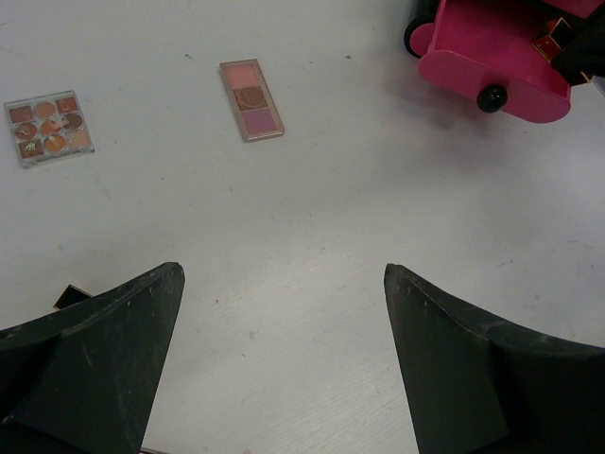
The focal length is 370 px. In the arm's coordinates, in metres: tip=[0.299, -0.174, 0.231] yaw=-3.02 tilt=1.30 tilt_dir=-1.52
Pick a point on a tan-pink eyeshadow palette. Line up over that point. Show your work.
Tan-pink eyeshadow palette: pixel (47, 125)
Going straight down, the gripper lands at: (238, 339)
Gap right in the picture ≈ -0.203 m
Gap up in the picture ≈ 0.198 m
Picture right, in the arm's axes = (cos(yaw), sin(yaw)) = (cos(-3.02), sin(-3.02)) = (-0.993, -0.121)
Picture up, in the arm's axes = (-sin(yaw), cos(yaw)) = (0.121, -0.993)
Move = gap right × picture right + gap up × picture up = -0.203 × (-0.993, -0.121) + 0.198 × (0.121, -0.993) = (0.226, -0.172) m
Target = tip + move = (0.299, -0.174) + (0.226, -0.172) = (0.525, -0.346) m
Distance to move = √(0.226² + (-0.172)²) = 0.284 m
Lined up to begin with (within 0.02 m)? 0.284 ≥ 0.02, so no
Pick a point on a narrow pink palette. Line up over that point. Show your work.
Narrow pink palette: pixel (259, 120)
Going straight down, the gripper lands at: (238, 339)
Gap right in the picture ≈ 0.008 m
Gap up in the picture ≈ 0.237 m
Picture right, in the arm's axes = (cos(yaw), sin(yaw)) = (cos(-3.02), sin(-3.02)) = (-0.993, -0.121)
Picture up, in the arm's axes = (-sin(yaw), cos(yaw)) = (0.121, -0.993)
Move = gap right × picture right + gap up × picture up = 0.008 × (-0.993, -0.121) + 0.237 × (0.121, -0.993) = (0.021, -0.236) m
Target = tip + move = (0.299, -0.174) + (0.021, -0.236) = (0.320, -0.410) m
Distance to move = √(0.021² + (-0.236)²) = 0.237 m
Lined up to begin with (within 0.02 m)? 0.237 ≥ 0.02, so no
